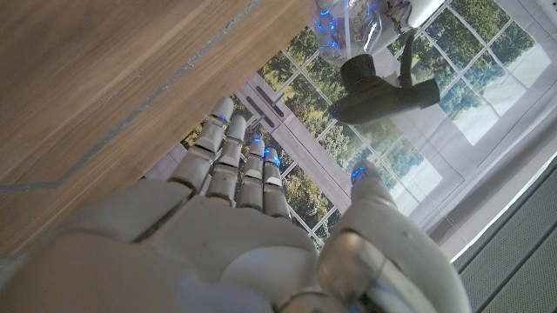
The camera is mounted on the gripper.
[request] Compare the spot at [373, 89] with the spot at [213, 16]: which one is closer to the camera?
[reply] The spot at [373, 89].
[request] Quick one: the spot at [211, 41] or the spot at [446, 109], which is farther out from the camera?
[reply] The spot at [446, 109].
[request] Checking: how far is the spot at [495, 259] from my camera right now? A rough figure will do.
[reply] 1.13 m.
[request] Which has the lower depth value, the spot at [180, 76] or the spot at [505, 92]?
[reply] The spot at [180, 76].
[request] I need the actual distance from the spot at [373, 89] to the spot at [505, 92], not the on-screen one. A rough figure will do.
[reply] 0.87 m.
